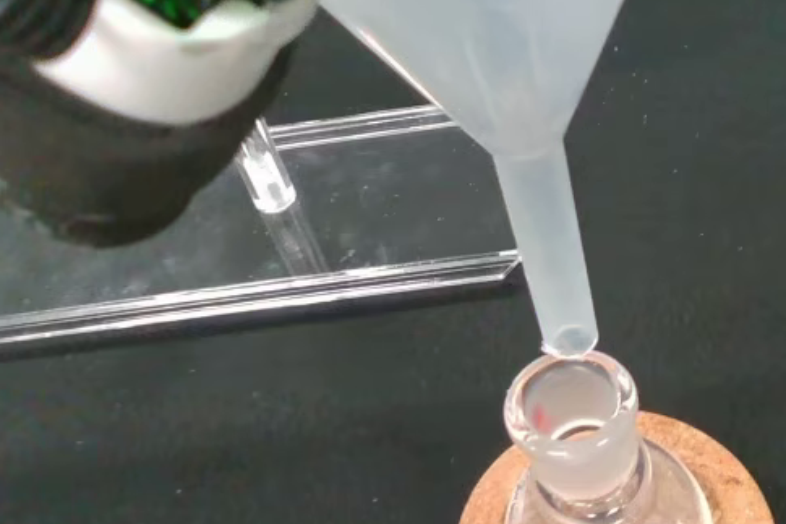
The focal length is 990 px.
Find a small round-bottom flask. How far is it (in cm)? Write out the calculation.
Pixel: (606, 519)
Endpoints: (512, 499), (705, 499)
Apparent size = 705 - 512 = 193 px
Real size ~ 4.5 cm
Depth = focal length * real size / apparent size = 990 * 4.5 / 193 = 23.1 cm
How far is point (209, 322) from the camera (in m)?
0.35
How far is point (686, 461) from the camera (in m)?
0.25
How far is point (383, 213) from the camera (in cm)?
37.1
